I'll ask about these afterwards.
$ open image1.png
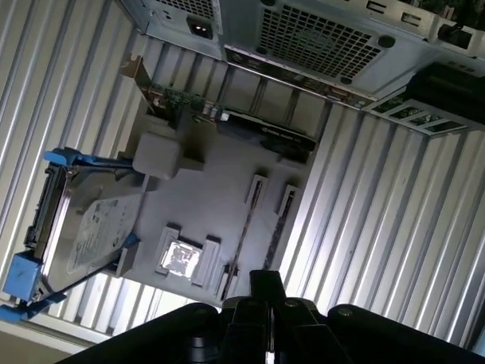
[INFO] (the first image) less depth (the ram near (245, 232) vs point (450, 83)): point (450, 83)
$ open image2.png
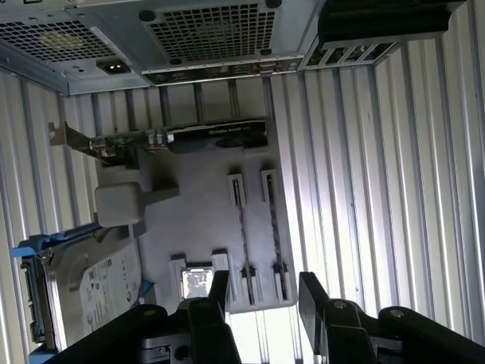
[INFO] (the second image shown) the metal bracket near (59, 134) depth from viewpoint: 23.2 centimeters
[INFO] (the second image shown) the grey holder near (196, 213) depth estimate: 35.1 centimeters
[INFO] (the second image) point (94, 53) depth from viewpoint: 28.0 centimeters
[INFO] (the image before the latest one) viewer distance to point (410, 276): 36.0 centimeters
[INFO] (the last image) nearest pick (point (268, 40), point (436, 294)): point (268, 40)
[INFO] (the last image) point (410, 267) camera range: 36.0 centimeters
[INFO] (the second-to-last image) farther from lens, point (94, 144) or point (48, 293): point (94, 144)
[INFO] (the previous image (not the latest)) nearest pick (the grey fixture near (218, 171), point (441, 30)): point (441, 30)
